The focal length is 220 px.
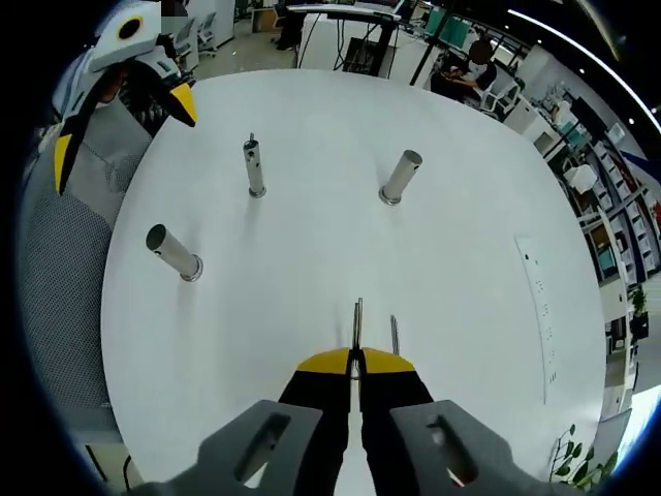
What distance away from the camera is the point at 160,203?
0.178 metres

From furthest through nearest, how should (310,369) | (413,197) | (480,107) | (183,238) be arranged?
(480,107) → (413,197) → (183,238) → (310,369)

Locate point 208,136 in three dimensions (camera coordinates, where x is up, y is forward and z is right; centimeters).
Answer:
(16.0, 22.7, -18.8)

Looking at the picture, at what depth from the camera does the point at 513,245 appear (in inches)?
10.42

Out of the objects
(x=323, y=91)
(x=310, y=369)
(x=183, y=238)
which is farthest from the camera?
(x=323, y=91)

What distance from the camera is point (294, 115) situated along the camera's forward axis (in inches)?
10.66

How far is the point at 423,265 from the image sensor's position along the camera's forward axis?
213 millimetres

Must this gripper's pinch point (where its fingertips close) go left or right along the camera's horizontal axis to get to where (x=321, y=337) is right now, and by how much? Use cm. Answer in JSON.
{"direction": "left", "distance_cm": 2.3}

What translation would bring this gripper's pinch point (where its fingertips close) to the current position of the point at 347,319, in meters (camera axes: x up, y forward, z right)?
(0.006, 0.052, -0.002)

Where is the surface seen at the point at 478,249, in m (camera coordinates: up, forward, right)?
(0.004, 0.241, 0.169)

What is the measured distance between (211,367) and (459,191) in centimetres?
35.5

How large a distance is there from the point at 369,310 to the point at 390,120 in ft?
1.002

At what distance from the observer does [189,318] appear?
0.146 meters

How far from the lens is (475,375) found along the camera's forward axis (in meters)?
0.176

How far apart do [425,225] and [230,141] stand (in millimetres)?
264

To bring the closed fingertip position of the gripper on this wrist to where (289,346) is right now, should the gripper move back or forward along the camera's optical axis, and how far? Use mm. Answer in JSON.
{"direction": "forward", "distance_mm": 33}

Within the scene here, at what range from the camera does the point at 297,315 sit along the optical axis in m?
0.170

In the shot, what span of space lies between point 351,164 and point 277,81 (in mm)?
277

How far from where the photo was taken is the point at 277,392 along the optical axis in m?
0.141

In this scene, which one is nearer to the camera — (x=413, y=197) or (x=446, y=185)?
(x=413, y=197)

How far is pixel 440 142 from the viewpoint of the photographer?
32.1 cm

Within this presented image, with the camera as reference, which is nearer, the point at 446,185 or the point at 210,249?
the point at 210,249

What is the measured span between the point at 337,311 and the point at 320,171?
153mm

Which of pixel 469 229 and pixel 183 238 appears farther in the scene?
pixel 469 229

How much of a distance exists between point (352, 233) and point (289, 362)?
130 millimetres

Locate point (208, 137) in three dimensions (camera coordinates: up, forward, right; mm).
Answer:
(157, 226, -187)

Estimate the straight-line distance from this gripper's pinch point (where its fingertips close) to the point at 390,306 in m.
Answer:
0.075
